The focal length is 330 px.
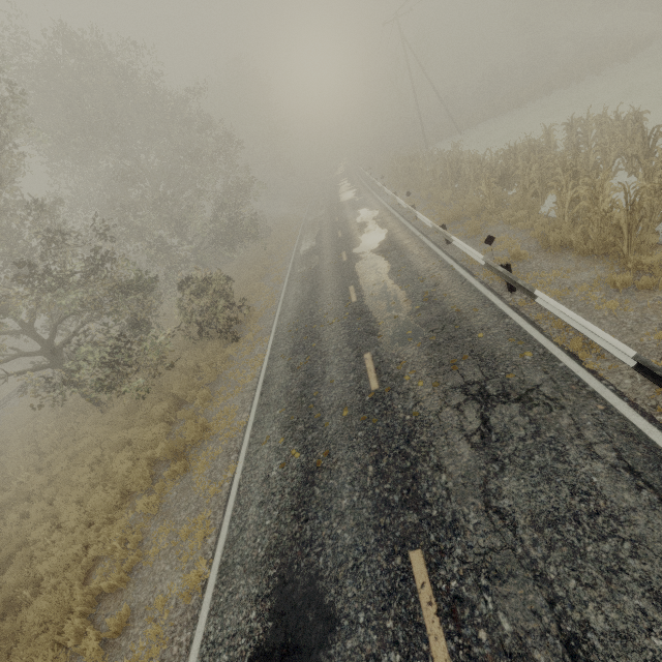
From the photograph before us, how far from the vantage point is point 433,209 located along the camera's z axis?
703 inches

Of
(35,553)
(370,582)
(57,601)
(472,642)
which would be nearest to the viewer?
(472,642)

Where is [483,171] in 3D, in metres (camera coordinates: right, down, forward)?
(7.63, -7.99, 16.55)

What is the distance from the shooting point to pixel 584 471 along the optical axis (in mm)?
4539

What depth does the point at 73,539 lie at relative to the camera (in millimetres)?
8523

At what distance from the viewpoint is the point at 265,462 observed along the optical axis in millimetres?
7477

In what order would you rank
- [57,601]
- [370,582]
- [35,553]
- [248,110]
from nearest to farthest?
[370,582] < [57,601] < [35,553] < [248,110]

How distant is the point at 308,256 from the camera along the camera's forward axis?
2081cm

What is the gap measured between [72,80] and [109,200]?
631 centimetres

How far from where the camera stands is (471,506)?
4762mm

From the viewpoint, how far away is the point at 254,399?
996cm

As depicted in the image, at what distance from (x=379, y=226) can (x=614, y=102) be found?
693 inches

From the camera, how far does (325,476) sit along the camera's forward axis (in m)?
6.35

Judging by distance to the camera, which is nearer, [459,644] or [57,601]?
[459,644]

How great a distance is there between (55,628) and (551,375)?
10495 mm

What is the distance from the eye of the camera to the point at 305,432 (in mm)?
7621

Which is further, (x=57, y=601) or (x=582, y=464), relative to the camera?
(x=57, y=601)

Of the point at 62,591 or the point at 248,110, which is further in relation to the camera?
the point at 248,110

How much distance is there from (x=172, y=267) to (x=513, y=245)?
19029mm

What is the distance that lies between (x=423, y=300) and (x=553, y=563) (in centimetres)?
720
